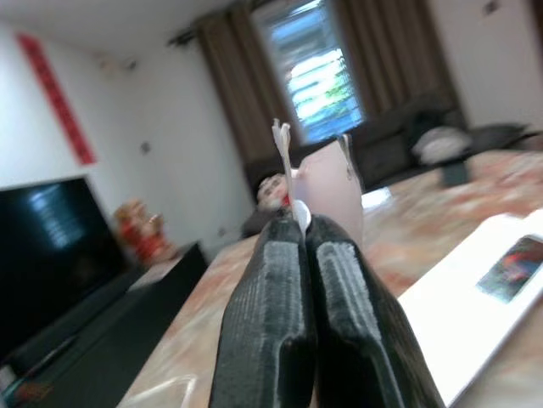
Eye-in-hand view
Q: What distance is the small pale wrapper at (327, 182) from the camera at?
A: 13.0 cm.
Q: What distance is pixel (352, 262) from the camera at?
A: 6.5 cm.
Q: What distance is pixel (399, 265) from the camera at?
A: 53.9 cm.
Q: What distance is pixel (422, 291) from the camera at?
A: 39.4 cm.
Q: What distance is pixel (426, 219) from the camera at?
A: 67.6 cm.
